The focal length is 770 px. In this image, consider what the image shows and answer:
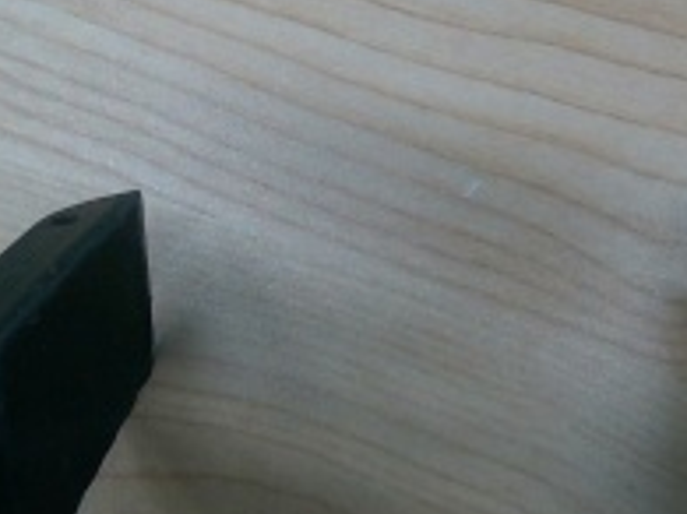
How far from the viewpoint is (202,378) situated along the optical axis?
103 mm

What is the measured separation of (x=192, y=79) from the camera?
0.123m

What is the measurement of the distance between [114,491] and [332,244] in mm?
43

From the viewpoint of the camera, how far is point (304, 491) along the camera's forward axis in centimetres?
9.7

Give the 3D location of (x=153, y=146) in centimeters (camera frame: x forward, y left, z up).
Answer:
(11.8, 2.9, 1.7)

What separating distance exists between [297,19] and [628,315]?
7.1 cm

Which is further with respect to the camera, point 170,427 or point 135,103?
point 135,103

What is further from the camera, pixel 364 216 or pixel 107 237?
pixel 364 216

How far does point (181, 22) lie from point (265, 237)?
0.043 m

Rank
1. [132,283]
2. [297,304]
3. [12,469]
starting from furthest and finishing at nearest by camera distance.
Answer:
1. [297,304]
2. [132,283]
3. [12,469]

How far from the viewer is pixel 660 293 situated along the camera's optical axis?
0.344 feet

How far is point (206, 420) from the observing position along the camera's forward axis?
10.1cm

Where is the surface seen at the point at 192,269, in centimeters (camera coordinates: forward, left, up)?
(10.9, 2.1, -0.2)

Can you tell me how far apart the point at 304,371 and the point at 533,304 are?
0.032 metres

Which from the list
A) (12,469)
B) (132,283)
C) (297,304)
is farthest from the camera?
(297,304)

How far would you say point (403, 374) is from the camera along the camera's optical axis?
0.102 metres

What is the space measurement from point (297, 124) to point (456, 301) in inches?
1.46

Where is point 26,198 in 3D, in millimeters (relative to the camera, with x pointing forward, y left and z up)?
(115, 47, 9)

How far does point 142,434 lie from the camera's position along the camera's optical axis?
10.1 centimetres

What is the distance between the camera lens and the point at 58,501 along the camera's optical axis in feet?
0.234

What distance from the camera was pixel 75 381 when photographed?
74mm

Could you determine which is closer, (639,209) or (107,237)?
(107,237)

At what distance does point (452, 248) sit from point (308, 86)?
0.117 ft
